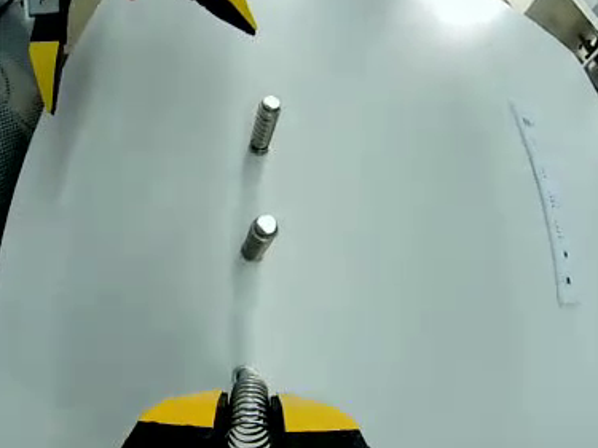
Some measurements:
Find which of point (x=43, y=185) and point (x=37, y=121) lies farther from the camera. point (x=37, y=121)
Estimate depth: point (x=177, y=284). [centimeters] Leave out the unit. 21.8
closest to cam between point (x=289, y=180) and point (x=90, y=290)? point (x=90, y=290)
Could you estimate how far point (x=405, y=318) is from the camera (centimeters)? Leave out the unit. 25.4
distance from camera to point (x=58, y=137) (centimeters)? Leave out the unit. 22.8
Length of the straight line joining point (x=289, y=180) and point (x=58, y=137) (centimeters)? Leave out the unit. 20.2
